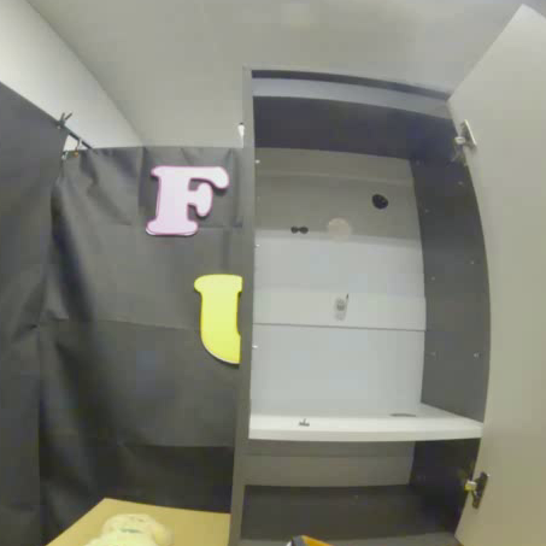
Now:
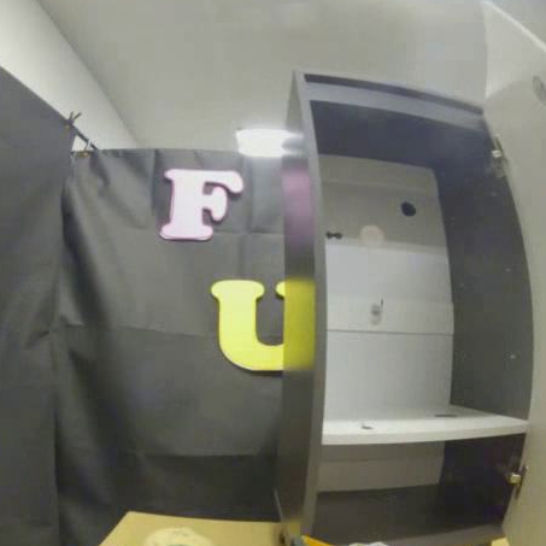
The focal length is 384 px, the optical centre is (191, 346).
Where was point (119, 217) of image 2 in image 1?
[107, 214]
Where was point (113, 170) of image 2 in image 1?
[102, 169]
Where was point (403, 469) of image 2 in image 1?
[369, 468]
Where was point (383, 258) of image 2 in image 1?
[351, 252]
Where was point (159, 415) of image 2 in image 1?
[140, 406]
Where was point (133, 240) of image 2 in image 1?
[119, 236]
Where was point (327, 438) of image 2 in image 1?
[256, 433]
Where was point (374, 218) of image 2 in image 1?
[342, 211]
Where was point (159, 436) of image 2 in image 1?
[140, 427]
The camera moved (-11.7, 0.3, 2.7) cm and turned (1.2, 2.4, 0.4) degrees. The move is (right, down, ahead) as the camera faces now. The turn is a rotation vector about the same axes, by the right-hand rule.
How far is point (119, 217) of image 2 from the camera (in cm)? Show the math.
Match in image 1: (107, 214)
Lens distortion: too large to triangulate
Estimated depth ≈ 135.6 cm
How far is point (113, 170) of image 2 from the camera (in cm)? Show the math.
Match in image 1: (102, 169)
Lens distortion: too large to triangulate
Estimated depth ≈ 138.9 cm
